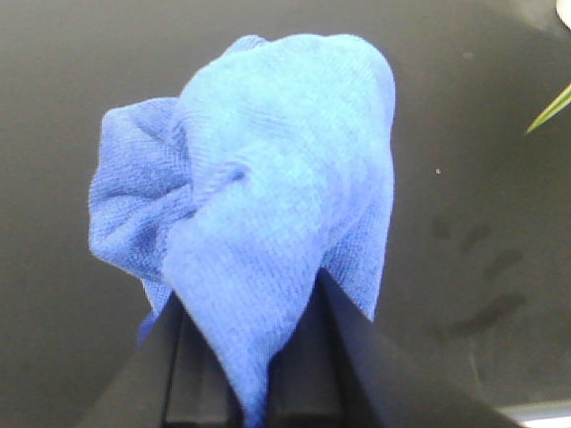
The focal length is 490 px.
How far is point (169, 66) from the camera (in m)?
0.530
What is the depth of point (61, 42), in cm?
55.2
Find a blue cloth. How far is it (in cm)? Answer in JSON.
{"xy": [240, 185], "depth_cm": 9.4}
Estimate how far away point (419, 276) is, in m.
0.380
